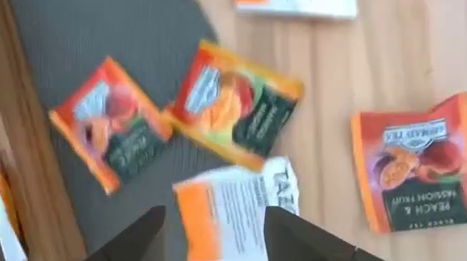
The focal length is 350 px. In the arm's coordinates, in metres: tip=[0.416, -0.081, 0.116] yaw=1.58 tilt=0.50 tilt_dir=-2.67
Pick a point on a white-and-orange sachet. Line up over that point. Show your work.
White-and-orange sachet: pixel (229, 215)
Where the gripper would land: (245, 205)
Offset right in the picture ≈ -0.010 m
Offset up in the picture ≈ -0.007 m
Picture right, in the arm's axes = (cos(yaw), sin(yaw)) = (cos(1.58), sin(1.58)) = (-0.009, 1.000)
Picture up, in the arm's axes = (-sin(yaw), cos(yaw)) = (-1.000, -0.009)
Move = offset right · picture right + offset up · picture up = -0.010 · (-0.009, 1.000) + (-0.007) · (-1.000, -0.009) = (0.007, -0.010) m
Goal = tip + move = (0.416, -0.081) + (0.007, -0.010) = (0.423, -0.091) m
Distance to move = √(0.007² + (-0.010)²) = 0.012 m
Lined up already (within 0.02 m)? 0.012 < 0.02, so yes
